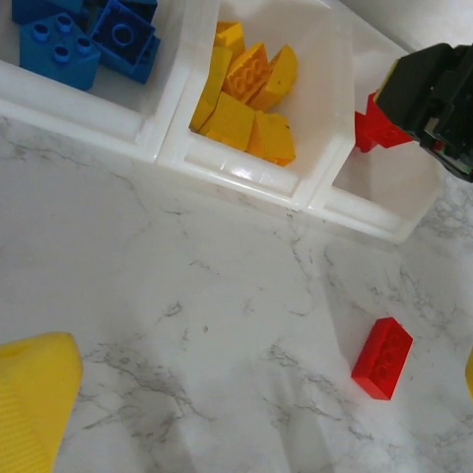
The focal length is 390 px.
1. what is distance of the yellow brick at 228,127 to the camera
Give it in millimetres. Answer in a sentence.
The distance between the lens and the yellow brick at 228,127 is 291 mm.
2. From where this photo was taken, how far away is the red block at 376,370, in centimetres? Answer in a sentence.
The distance from the camera to the red block at 376,370 is 32.1 cm.
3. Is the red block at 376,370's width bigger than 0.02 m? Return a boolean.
true
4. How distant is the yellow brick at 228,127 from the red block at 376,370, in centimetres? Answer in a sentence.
A straight line from the red block at 376,370 to the yellow brick at 228,127 would be 23.0 cm long.
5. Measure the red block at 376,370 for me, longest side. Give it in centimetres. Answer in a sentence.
The estimate for the length of the red block at 376,370 is 6.6 cm.
